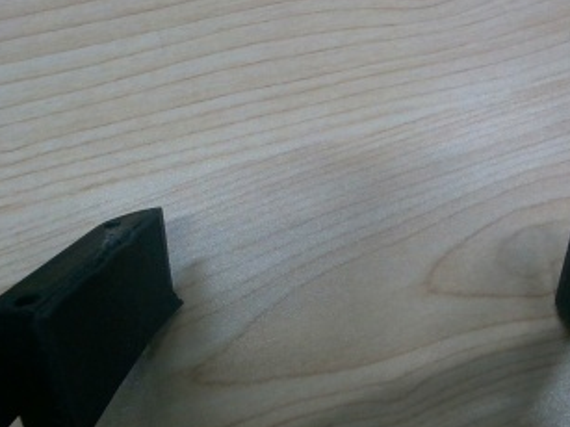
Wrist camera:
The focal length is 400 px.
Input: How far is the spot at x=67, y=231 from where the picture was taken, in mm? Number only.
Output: 110
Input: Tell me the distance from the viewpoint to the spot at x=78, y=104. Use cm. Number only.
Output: 12.8
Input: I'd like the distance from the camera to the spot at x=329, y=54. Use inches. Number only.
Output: 5.1
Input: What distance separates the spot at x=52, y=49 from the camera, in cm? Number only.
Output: 13.9
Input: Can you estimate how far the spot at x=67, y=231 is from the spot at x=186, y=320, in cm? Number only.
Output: 4.1
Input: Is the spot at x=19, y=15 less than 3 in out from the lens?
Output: no
